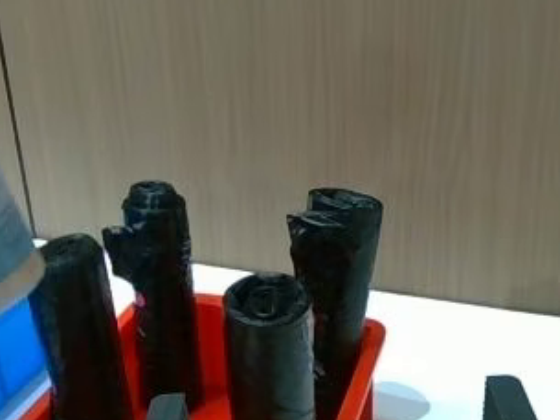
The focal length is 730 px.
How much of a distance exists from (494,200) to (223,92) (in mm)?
252

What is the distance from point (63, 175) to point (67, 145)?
0.110ft

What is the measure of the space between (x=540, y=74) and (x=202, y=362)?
33.1 centimetres

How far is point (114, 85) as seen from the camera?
67.7 centimetres

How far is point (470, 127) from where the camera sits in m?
0.573

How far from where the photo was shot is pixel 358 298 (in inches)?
17.22

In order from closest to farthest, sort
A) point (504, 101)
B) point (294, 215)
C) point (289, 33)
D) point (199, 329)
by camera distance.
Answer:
point (294, 215) → point (199, 329) → point (504, 101) → point (289, 33)

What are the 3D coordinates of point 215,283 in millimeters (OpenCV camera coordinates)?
(-60, 69, 688)

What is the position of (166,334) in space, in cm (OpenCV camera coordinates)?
(-7.4, 8.1, 48.2)

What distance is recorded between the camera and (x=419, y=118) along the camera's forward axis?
585 millimetres

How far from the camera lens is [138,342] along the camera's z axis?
19.38 inches

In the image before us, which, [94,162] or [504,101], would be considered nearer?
[504,101]

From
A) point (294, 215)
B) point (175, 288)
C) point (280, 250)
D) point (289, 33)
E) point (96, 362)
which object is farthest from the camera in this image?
point (280, 250)

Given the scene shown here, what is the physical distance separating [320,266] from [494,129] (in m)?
0.223

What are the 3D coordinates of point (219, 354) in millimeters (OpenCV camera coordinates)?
(-42, 103, 523)

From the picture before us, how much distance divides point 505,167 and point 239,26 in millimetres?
251

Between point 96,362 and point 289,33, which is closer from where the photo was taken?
point 96,362

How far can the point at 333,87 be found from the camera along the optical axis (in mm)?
602

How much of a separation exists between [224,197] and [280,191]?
0.185ft

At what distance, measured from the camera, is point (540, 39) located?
527 millimetres

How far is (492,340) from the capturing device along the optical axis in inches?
22.87

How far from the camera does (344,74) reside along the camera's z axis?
1.949 ft

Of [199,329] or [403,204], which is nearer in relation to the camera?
[199,329]
